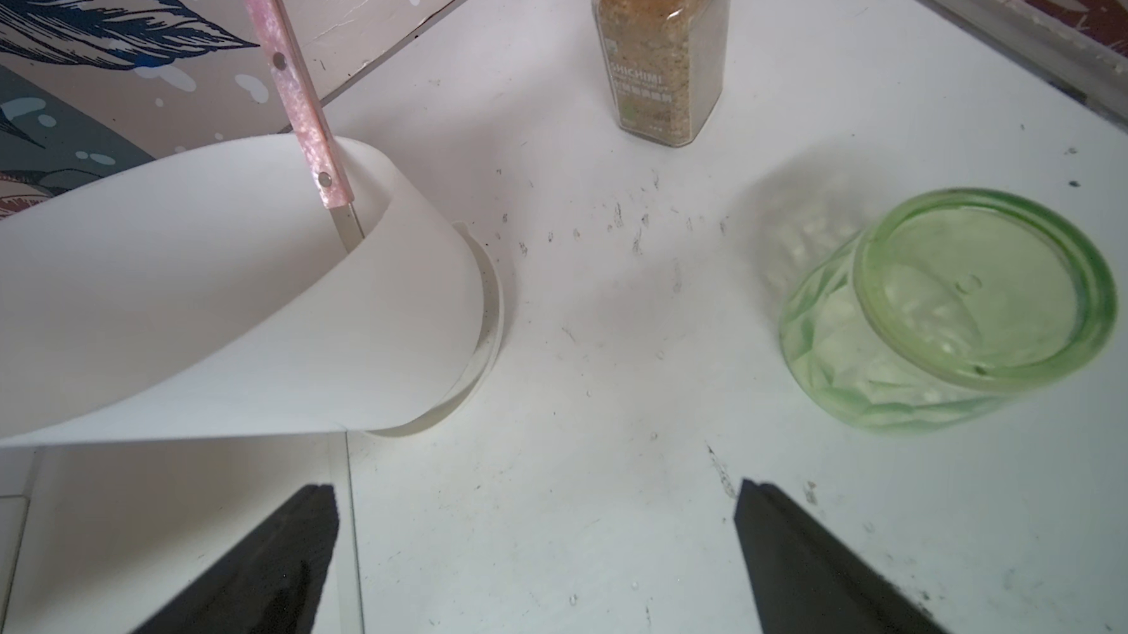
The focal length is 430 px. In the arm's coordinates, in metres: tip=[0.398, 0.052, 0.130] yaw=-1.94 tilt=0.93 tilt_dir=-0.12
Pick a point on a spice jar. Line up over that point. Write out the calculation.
Spice jar: at (663, 29)
Where the gripper would land: (617, 485)
Error right in the picture ≈ 0.043 m
Error up in the picture ≈ 0.166 m
Picture right, in the arm's axes = (cos(yaw), sin(yaw)) = (cos(-1.94), sin(-1.94)) = (-0.361, -0.933)
Picture up, in the arm's axes = (-sin(yaw), cos(yaw)) = (0.933, -0.361)
Move = error right * picture right + error up * picture up = 0.043 * (-0.361, -0.933) + 0.166 * (0.933, -0.361) = (0.139, -0.100) m
New position = tip + move = (0.398, 0.052) + (0.139, -0.100) = (0.537, -0.048) m
Length of the move = sqrt(0.139^2 + (-0.100)^2) = 0.171 m
Lined up to begin with (within 0.02 m)? 0.171 >= 0.02, so no
